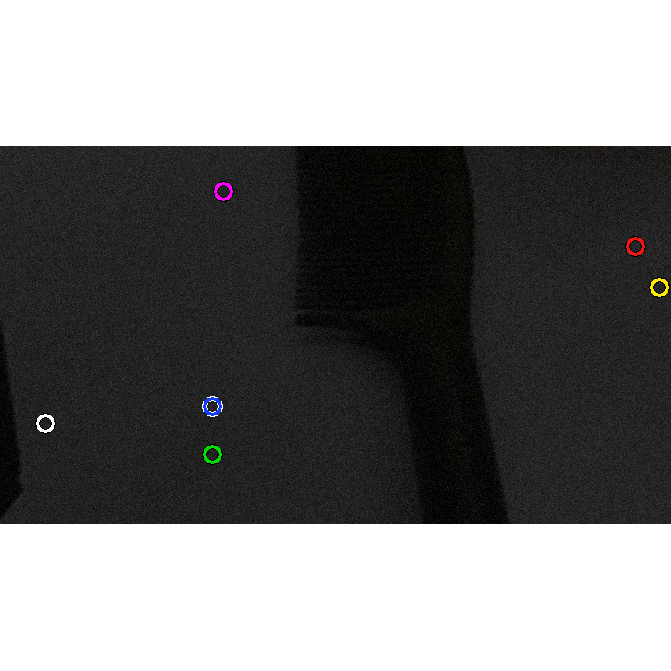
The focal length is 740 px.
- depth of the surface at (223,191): 22.2 cm
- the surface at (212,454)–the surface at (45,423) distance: 4.3 cm
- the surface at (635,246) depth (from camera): 22.5 cm
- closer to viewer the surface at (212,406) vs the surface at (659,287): the surface at (212,406)
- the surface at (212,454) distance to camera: 18.3 cm
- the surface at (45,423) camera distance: 18.3 cm
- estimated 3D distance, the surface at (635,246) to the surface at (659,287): 1.5 cm
